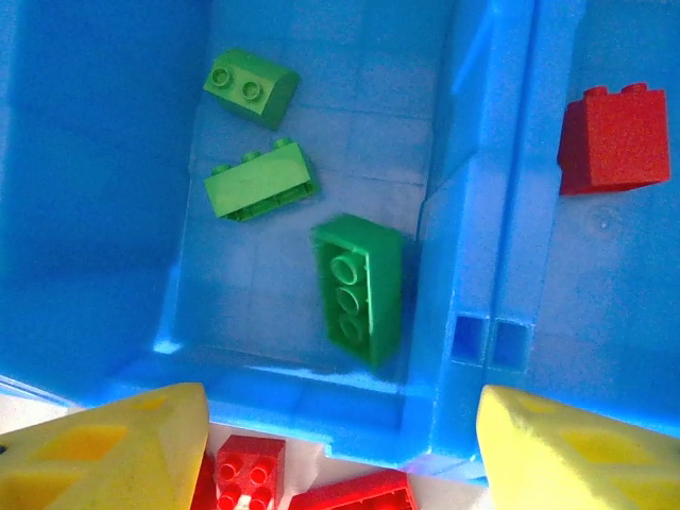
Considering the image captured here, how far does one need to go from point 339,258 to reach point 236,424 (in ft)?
0.269

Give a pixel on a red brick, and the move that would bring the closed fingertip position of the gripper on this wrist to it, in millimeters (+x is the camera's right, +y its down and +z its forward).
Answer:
[615, 139], offset (117, -83, 83)

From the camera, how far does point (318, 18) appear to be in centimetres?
21.7

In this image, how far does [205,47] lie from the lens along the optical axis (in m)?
0.223

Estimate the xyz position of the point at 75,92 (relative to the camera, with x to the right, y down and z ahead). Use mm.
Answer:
(-90, -56, 142)

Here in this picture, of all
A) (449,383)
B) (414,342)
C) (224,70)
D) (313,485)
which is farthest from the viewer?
(313,485)

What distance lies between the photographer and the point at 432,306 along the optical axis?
13.7cm

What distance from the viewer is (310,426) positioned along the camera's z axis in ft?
0.554

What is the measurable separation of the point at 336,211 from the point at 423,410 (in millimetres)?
120

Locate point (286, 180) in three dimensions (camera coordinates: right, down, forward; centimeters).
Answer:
(-2.4, -3.4, 19.2)

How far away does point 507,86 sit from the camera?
10.6cm

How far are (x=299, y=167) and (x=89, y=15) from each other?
0.094 m

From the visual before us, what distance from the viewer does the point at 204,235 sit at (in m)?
0.227

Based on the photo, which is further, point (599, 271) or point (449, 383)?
point (599, 271)

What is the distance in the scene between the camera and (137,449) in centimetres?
6.4

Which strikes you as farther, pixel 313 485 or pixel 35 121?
pixel 313 485

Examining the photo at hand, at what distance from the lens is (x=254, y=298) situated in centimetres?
22.5

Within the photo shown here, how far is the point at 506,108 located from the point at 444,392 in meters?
0.075
